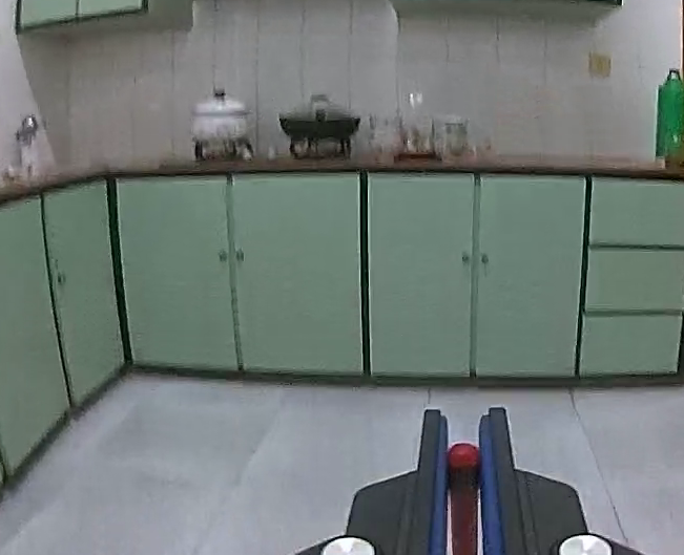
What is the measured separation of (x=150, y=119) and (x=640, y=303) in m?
2.11

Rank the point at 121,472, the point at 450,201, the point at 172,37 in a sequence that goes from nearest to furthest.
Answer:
the point at 121,472
the point at 450,201
the point at 172,37

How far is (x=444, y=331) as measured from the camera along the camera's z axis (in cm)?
213.4

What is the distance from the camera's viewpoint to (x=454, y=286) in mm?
2090

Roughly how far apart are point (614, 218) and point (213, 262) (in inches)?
53.35

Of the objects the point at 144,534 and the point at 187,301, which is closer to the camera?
the point at 144,534

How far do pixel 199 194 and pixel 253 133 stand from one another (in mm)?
556

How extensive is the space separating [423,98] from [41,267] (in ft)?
5.10

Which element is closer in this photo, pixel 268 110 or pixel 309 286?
pixel 309 286

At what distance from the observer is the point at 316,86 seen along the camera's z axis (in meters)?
2.53

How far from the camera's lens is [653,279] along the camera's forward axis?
1959mm

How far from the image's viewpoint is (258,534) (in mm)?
1425

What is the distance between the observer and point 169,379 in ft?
7.63

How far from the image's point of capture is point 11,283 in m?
1.63

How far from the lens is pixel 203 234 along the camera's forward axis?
2198 millimetres

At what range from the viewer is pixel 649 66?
2.28 meters

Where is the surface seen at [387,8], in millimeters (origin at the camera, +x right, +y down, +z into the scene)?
(152, -1067, 2407)

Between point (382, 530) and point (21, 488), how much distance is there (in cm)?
182.8

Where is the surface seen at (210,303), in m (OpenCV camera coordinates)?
(-0.468, 0.093, 2.258)

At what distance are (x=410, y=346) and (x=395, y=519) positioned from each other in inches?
82.68

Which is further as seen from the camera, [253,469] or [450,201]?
[450,201]

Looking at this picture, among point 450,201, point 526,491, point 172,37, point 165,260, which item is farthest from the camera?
point 172,37

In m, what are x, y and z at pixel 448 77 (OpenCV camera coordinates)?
(0.403, -0.792, 2.433)
